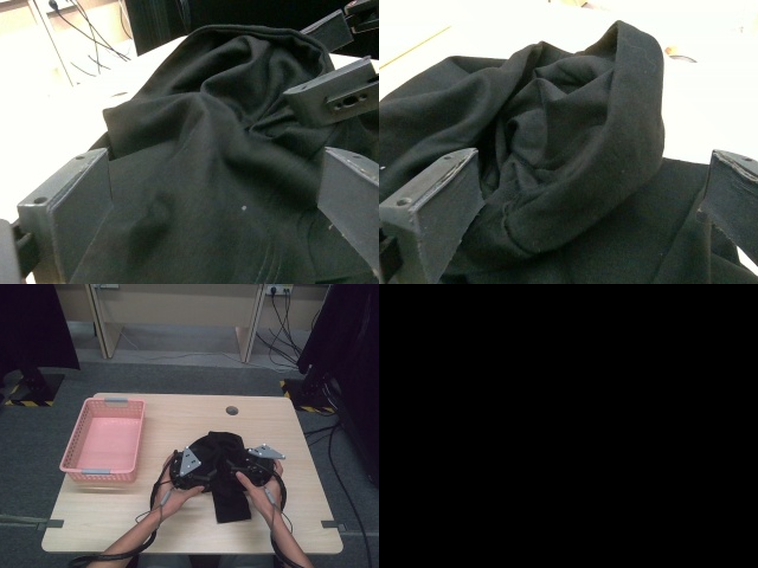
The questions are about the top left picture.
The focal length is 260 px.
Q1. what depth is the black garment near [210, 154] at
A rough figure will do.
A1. 12 cm

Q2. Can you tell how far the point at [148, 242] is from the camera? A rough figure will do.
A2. 11 cm

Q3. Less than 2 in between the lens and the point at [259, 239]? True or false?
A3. false

